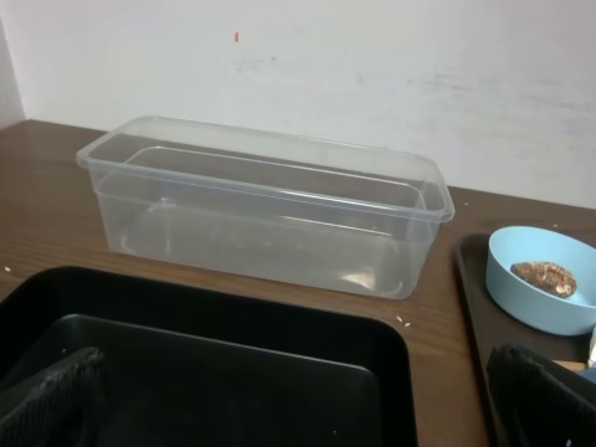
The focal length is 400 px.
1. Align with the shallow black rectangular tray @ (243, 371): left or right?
In the photo, the shallow black rectangular tray @ (243, 371) is found to the left of the gripper.
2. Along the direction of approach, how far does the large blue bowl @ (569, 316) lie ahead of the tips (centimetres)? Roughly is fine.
The large blue bowl @ (569, 316) lies ahead of the gripper tips, along the gripper axis, by 18 centimetres.
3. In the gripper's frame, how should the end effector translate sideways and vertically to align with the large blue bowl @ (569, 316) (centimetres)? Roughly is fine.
To line the gripper up with the large blue bowl @ (569, 316) in its own frame, it should move 22 centimetres to the right and 13 centimetres down.
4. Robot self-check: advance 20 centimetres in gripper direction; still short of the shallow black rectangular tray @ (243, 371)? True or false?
false
